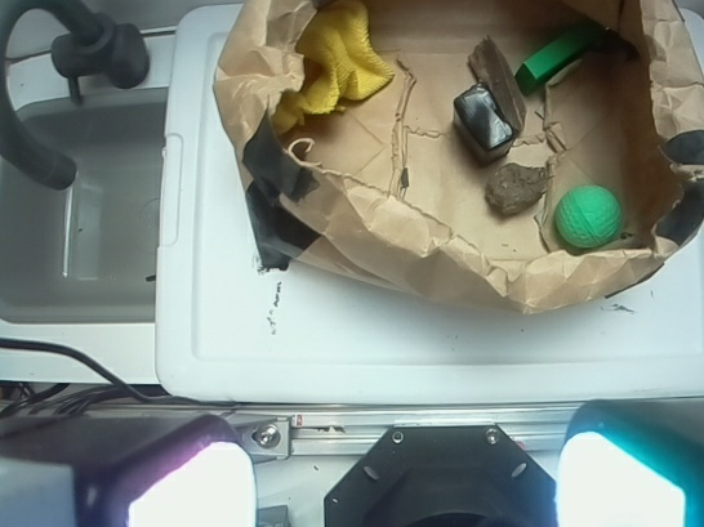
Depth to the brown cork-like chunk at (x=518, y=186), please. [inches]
About 10.6 in.
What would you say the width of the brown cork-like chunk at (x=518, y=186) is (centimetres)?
About 3.7 cm.
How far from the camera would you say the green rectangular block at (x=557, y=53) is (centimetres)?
About 27.1 cm.
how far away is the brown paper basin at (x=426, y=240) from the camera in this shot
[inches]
About 6.8 in.
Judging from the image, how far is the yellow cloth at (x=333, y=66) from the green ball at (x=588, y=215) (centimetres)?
About 18.0 cm.
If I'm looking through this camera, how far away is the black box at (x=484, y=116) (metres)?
About 0.251 m.
